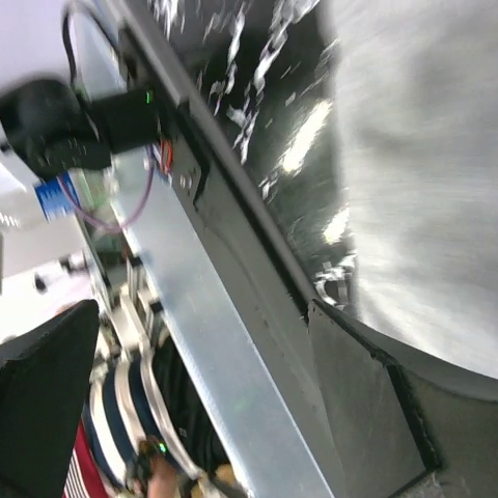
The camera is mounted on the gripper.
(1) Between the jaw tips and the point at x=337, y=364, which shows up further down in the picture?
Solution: the point at x=337, y=364
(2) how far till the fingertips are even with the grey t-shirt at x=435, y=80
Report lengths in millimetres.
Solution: 58
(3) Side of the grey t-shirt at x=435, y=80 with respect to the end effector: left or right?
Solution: right
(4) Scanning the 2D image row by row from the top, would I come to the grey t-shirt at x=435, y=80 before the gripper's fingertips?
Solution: yes
